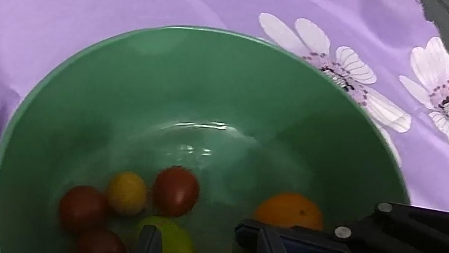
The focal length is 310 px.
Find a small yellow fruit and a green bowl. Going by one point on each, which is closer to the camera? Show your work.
Small yellow fruit: at (126, 191), depth: about 17.1 cm
Green bowl: at (48, 140), depth: about 14.3 cm
Depths: 14.3 < 17.1
Answer: green bowl
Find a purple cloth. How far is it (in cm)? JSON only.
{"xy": [7, 27], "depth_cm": 23.6}
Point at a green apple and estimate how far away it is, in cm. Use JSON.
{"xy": [178, 251], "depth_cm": 15.0}
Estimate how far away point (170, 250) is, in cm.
14.9
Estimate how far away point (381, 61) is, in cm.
43.8
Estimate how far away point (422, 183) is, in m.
0.291
